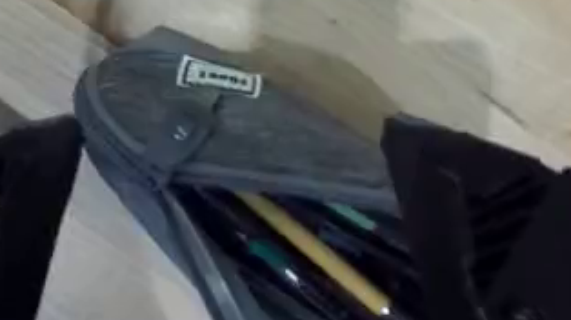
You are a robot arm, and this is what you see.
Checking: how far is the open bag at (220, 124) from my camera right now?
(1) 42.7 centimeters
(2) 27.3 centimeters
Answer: (2) 27.3 centimeters
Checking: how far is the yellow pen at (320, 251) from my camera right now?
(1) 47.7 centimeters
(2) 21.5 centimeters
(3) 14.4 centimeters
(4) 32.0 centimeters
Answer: (4) 32.0 centimeters
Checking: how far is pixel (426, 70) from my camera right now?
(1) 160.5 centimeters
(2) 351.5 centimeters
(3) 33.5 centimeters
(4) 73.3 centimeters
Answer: (3) 33.5 centimeters
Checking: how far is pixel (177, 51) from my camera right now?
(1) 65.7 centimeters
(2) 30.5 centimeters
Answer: (2) 30.5 centimeters
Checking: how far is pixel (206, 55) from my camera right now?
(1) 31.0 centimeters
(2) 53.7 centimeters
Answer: (1) 31.0 centimeters
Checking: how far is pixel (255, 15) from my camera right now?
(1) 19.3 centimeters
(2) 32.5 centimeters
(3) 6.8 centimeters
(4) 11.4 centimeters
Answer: (2) 32.5 centimeters
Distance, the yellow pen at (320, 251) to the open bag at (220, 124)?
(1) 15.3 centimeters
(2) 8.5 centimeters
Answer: (2) 8.5 centimeters
